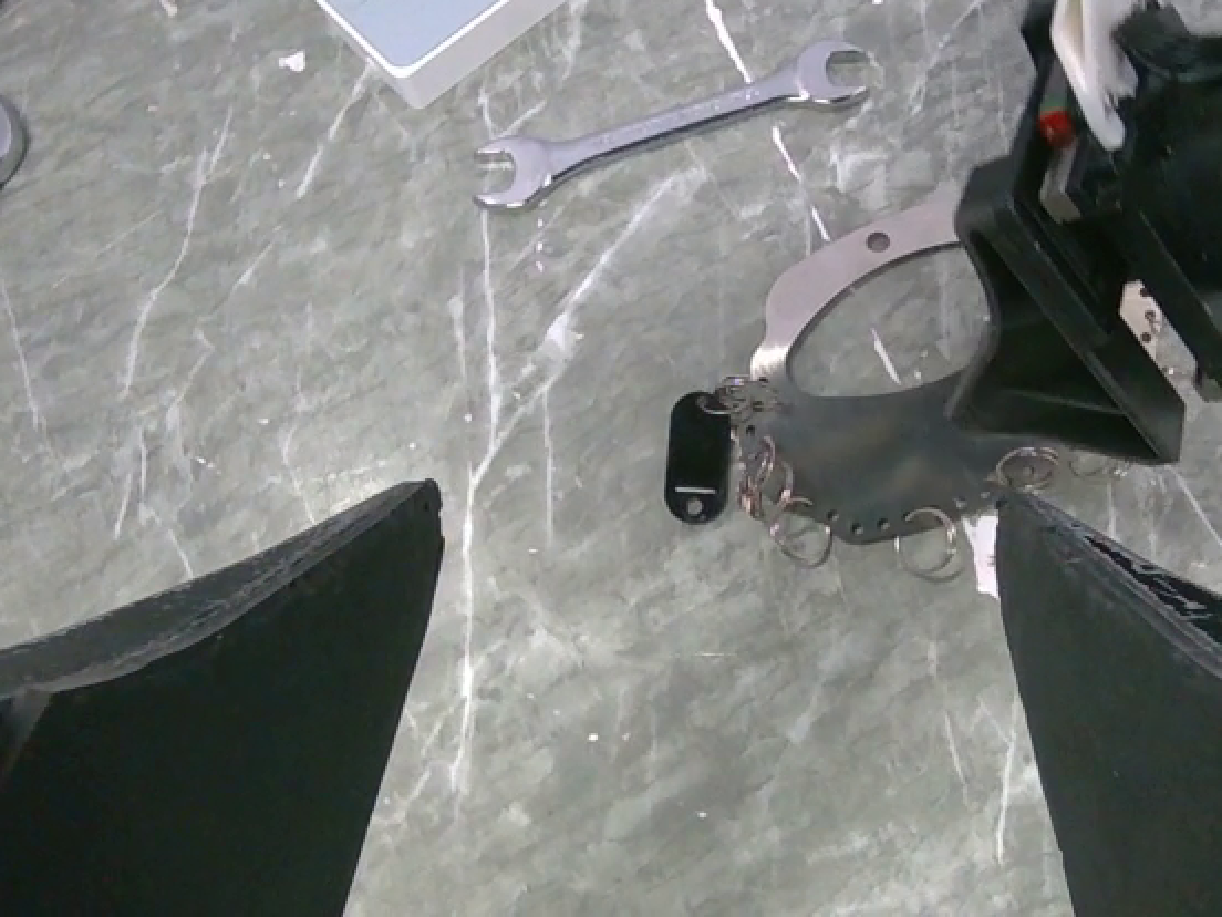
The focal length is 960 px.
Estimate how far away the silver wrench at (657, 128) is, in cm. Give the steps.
True size ≈ 13.9 cm
Endpoints: (512, 173), (829, 76)
Apparent size = sqrt((829 - 512)^2 + (173 - 76)^2) = 332 px
Depth = focal length * true size / apparent size = 960 * 13.9 / 332 = 40.2 cm
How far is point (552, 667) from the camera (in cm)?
33.1
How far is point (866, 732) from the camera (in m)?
0.323
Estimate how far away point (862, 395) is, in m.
0.361
